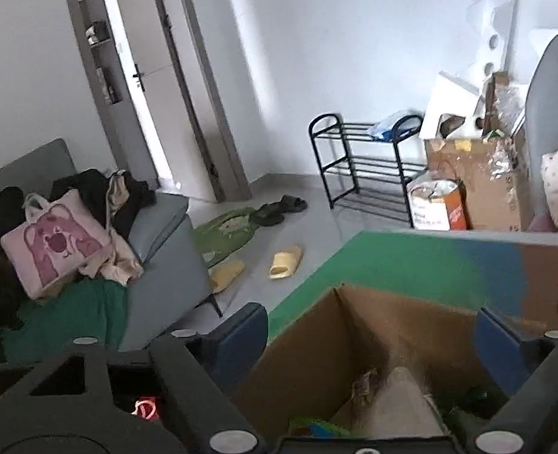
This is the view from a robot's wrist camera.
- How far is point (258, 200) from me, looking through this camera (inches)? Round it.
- 118 in
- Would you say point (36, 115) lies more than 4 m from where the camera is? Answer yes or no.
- No
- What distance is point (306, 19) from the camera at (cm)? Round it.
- 231 cm
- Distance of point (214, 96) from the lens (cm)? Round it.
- 288 cm
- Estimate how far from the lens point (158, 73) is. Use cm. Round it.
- 308 cm
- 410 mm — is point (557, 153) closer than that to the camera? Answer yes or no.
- No
